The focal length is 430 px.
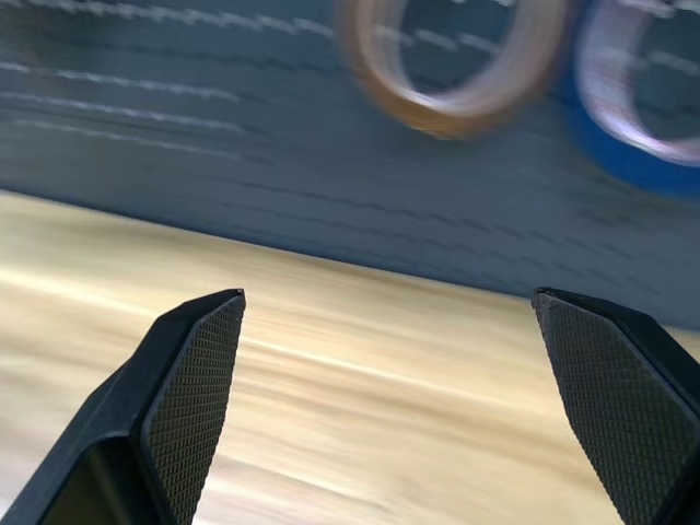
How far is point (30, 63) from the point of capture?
34.4 cm

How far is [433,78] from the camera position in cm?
26.6

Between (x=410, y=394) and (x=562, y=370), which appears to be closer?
(x=562, y=370)

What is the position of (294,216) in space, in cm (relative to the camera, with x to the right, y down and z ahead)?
(-4.5, -4.1, 38.3)

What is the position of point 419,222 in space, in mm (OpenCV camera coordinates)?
(60, -32, 353)

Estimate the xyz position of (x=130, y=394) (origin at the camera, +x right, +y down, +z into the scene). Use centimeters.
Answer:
(-3.1, 1.9, 6.2)

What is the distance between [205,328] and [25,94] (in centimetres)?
41.4

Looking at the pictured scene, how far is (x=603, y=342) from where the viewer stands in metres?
0.077

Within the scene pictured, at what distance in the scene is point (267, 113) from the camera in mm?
317

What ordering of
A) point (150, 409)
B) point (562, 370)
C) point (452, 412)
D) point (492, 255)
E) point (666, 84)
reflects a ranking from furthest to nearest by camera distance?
point (492, 255) → point (452, 412) → point (666, 84) → point (562, 370) → point (150, 409)

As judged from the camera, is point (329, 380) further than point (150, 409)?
Yes

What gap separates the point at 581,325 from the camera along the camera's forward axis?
0.279ft

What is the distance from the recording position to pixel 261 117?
321mm

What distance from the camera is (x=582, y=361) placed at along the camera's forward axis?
85 millimetres

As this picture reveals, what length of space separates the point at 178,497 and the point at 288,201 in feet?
1.052

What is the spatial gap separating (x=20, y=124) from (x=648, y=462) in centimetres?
50.6

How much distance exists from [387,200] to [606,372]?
0.280m

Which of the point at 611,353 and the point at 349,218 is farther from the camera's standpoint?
the point at 349,218

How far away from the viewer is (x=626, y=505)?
7.0 centimetres

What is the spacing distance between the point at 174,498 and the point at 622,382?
0.074 metres

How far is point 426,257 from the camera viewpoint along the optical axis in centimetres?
37.4

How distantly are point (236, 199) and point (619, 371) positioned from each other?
354 mm

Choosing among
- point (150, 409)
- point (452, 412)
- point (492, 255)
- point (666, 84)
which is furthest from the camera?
point (492, 255)
